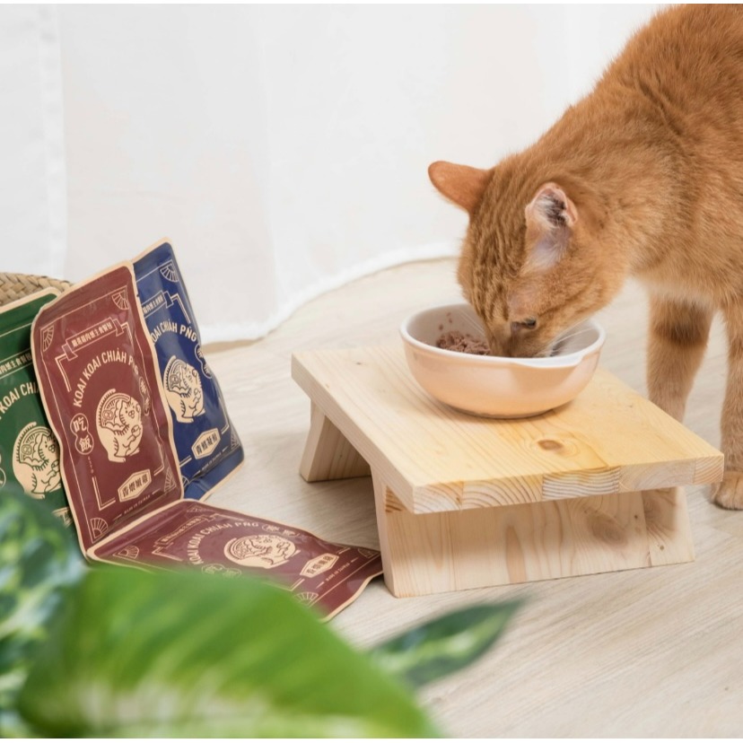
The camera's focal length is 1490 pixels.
> Estimate the distance that separates the spot at pixel 729,546 and the spot at pixel 447,588.
A) 3.3 inches
B) 5.2 inches
C) 13.3 inches
D) 8.3 inches
D
> Which is nearer to the camera, would you say: the pine wood platform @ 500,476 or the blue food pouch @ 186,377?
A) the pine wood platform
B) the blue food pouch
A
> From the camera, how far is the ceramic pet bowl @ 497,371?
A) 68.5 inches
B) 39.2 inches
B
> What distance separates the cat food pouch @ 246,551 from the ceramic pet bowl @ 497,371?
A) 8.4 inches
B) 18.2 inches
C) 39.5 inches
A
